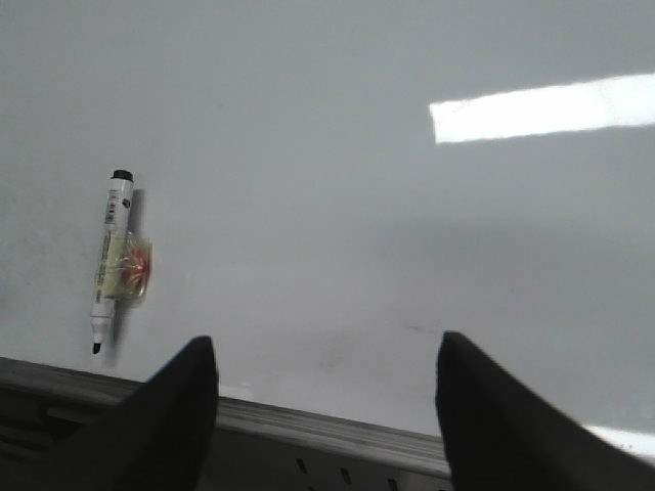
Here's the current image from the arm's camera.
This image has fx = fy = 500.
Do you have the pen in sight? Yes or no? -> Yes
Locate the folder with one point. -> I don't see the folder anywhere in the frame.
